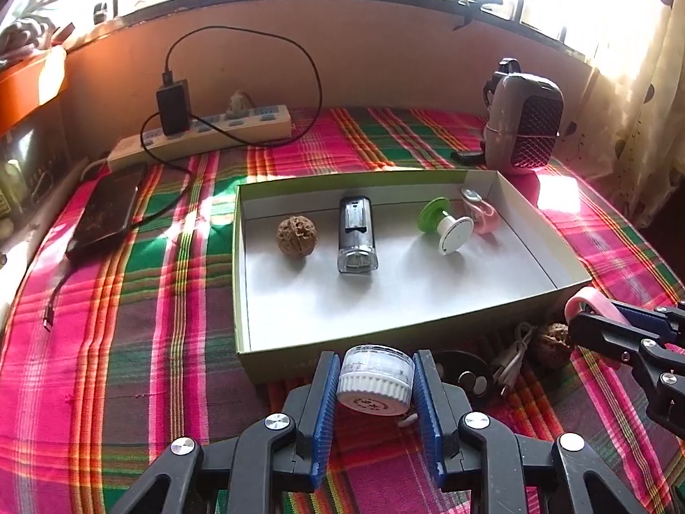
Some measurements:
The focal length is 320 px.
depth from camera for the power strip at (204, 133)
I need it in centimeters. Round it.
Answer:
roughly 32 cm
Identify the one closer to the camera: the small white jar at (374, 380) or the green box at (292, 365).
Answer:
the small white jar
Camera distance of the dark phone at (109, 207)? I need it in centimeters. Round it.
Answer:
roughly 23 cm
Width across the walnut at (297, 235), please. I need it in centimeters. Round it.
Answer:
roughly 3 cm
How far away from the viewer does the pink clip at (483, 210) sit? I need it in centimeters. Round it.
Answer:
roughly 27 cm
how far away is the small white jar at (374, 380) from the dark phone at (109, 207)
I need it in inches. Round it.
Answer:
roughly 12 in
